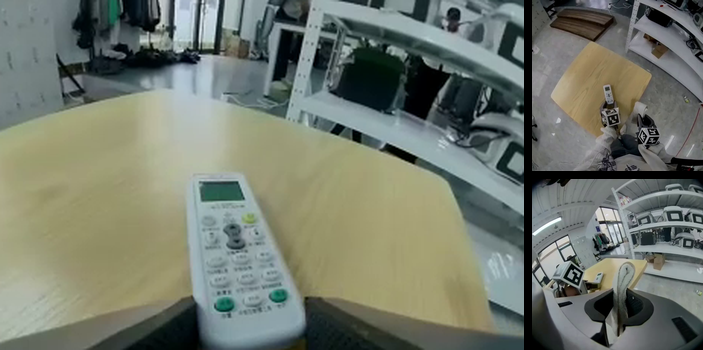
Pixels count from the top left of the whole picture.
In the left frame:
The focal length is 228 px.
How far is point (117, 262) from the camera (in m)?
0.126
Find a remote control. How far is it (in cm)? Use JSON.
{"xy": [237, 253], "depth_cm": 10.7}
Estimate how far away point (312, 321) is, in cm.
8.6
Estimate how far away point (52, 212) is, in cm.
14.7
